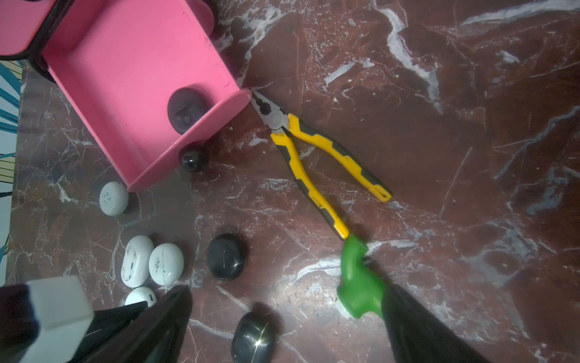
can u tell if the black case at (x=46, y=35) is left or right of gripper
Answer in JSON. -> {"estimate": "left"}
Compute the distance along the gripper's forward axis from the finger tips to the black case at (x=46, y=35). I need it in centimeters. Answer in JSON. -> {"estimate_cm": 17.5}
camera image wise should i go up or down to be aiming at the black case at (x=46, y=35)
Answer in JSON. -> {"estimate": "up"}
